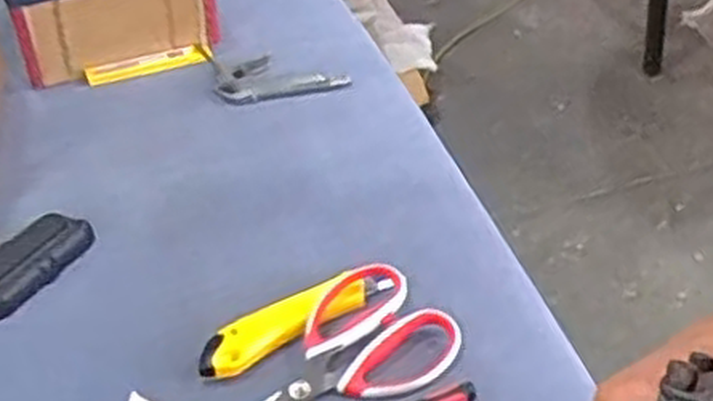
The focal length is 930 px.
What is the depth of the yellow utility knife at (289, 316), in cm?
67.9
